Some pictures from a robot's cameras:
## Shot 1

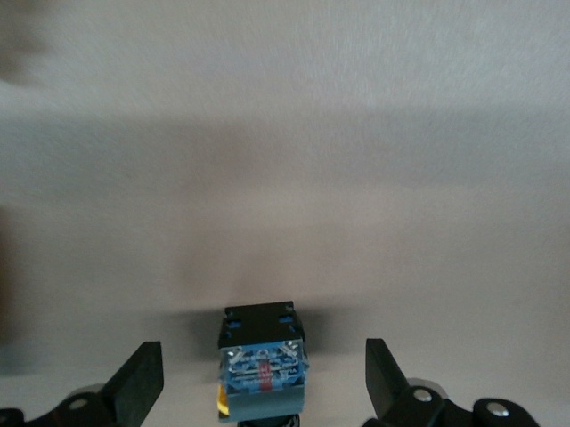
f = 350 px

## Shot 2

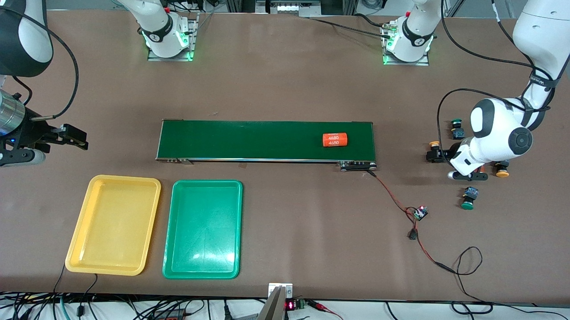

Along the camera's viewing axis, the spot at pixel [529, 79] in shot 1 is 142 millimetres out.
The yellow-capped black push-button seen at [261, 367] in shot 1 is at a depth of 140 millimetres.
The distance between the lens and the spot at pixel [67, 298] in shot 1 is 149 millimetres.
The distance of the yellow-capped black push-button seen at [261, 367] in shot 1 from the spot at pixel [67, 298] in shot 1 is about 90 millimetres.
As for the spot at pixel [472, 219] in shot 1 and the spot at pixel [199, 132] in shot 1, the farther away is the spot at pixel [472, 219] in shot 1.
